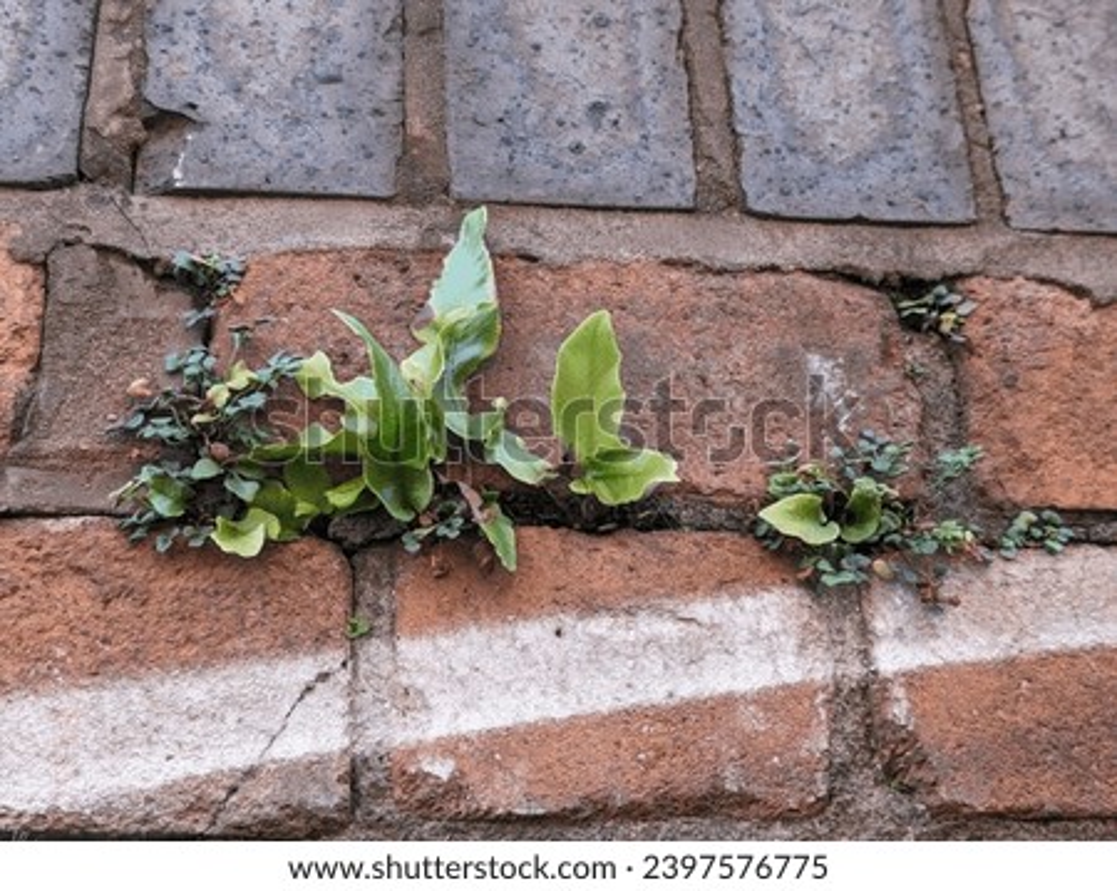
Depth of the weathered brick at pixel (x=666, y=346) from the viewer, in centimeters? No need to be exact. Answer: The camera is 82 centimeters from the weathered brick at pixel (x=666, y=346).
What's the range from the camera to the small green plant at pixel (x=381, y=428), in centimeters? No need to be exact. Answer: Maybe 76 centimeters.
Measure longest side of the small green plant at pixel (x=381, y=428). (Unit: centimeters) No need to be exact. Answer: 16 centimeters.
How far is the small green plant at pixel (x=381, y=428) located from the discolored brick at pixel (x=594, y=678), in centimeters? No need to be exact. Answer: I'd say 10 centimeters.
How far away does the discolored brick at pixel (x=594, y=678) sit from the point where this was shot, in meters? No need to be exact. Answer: Estimated at 0.77 meters.
